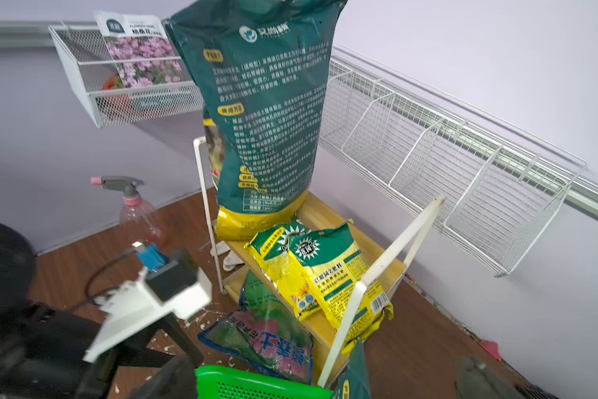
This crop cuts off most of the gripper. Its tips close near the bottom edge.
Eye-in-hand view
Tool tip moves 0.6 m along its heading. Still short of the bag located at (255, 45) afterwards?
No
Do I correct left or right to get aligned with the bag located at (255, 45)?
Left
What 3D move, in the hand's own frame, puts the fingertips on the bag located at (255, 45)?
Left by 0.072 m / up by 0.111 m / forward by 0.255 m
